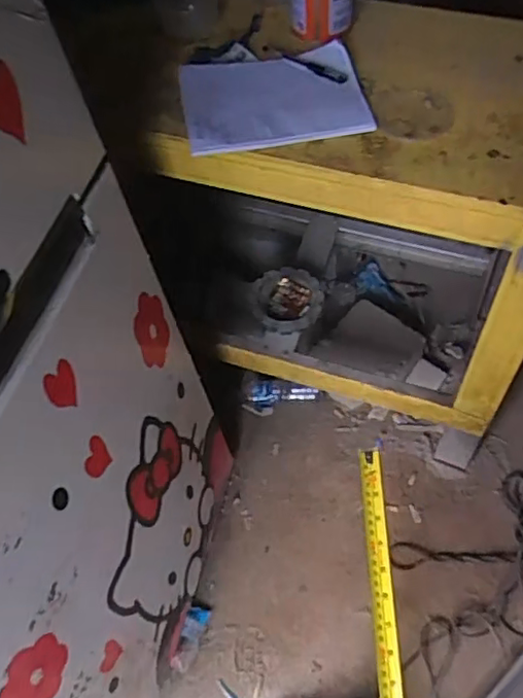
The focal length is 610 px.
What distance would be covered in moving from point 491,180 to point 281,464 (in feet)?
2.805

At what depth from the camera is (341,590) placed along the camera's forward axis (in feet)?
4.179

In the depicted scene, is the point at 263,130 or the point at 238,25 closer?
the point at 263,130

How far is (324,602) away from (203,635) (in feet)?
0.809

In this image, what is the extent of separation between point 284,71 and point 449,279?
0.872 meters

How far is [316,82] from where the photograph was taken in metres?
0.810

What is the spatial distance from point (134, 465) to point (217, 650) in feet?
1.895

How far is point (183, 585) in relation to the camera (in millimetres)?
1131

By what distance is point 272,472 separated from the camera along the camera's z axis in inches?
54.48

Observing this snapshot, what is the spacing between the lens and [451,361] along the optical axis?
1.458 m

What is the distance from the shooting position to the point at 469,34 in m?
0.836

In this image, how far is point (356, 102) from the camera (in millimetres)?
784

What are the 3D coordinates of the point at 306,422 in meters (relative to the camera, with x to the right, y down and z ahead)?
(0.105, 0.168, 1.424)

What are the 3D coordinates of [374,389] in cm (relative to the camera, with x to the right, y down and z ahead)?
(22.0, 7.7, 118.1)

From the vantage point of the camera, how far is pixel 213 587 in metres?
1.273

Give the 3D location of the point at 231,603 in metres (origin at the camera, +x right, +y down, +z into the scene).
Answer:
(-0.059, 0.505, 1.263)

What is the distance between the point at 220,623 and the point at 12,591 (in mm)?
701

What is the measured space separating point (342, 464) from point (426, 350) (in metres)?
0.336

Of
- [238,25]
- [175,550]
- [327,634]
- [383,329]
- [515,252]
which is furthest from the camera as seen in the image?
[383,329]

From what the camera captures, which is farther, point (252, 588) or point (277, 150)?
point (252, 588)

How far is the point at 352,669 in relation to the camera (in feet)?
3.956

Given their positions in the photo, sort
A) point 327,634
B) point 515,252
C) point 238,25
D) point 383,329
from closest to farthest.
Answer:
point 515,252 < point 238,25 < point 327,634 < point 383,329

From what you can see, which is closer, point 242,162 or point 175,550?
point 242,162
